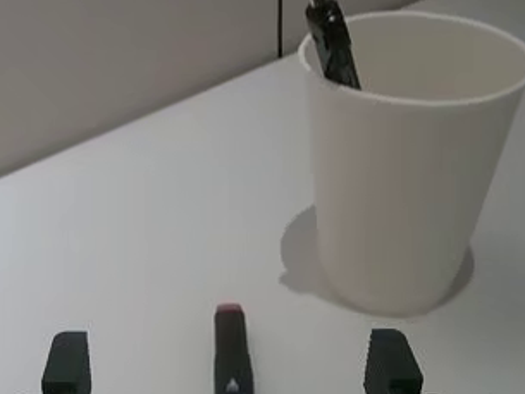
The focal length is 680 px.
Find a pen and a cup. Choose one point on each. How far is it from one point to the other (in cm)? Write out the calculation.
Pen: at (327, 24), depth ≈ 22.5 cm
Cup: at (407, 145), depth ≈ 23.8 cm
Difference across the image ≈ 4.9 cm
Depth difference = 23.8 - 22.5 = 1.3 cm
Straight-line distance = √(difference across the image² + depth difference²) = √(4.9² + 1.3²) = 5.1 cm
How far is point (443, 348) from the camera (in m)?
0.284
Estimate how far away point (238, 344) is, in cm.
27.1
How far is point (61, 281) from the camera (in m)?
0.336
